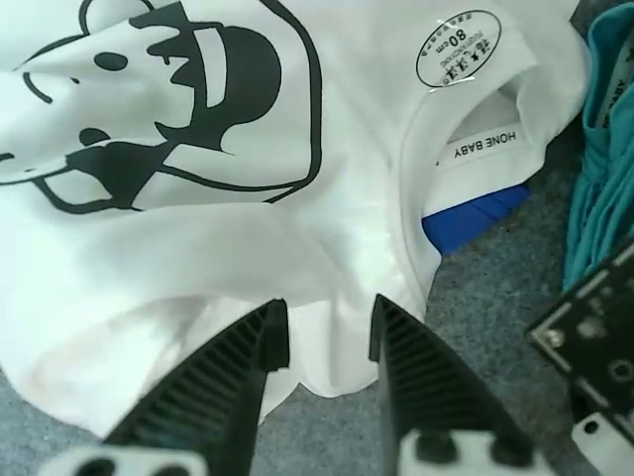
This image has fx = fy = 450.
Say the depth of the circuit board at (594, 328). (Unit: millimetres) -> 105 millimeters
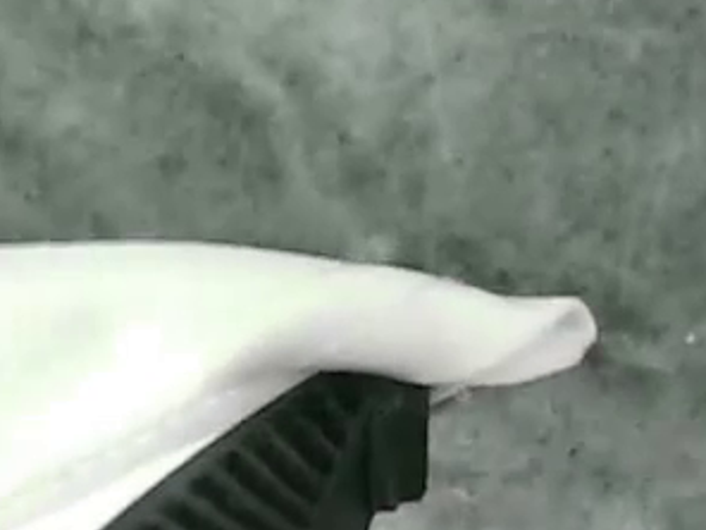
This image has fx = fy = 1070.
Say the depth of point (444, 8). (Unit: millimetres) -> 108 millimeters
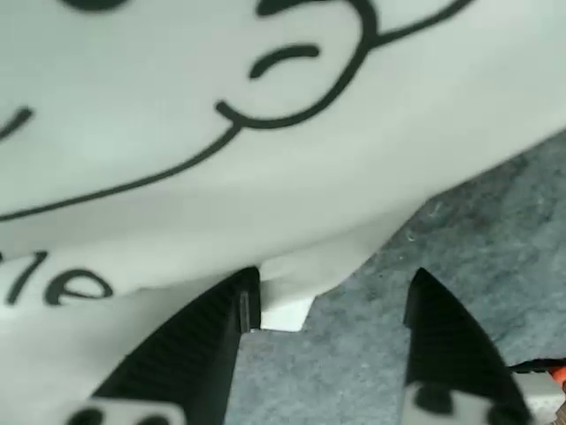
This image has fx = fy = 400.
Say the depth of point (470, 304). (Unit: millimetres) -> 169 millimeters
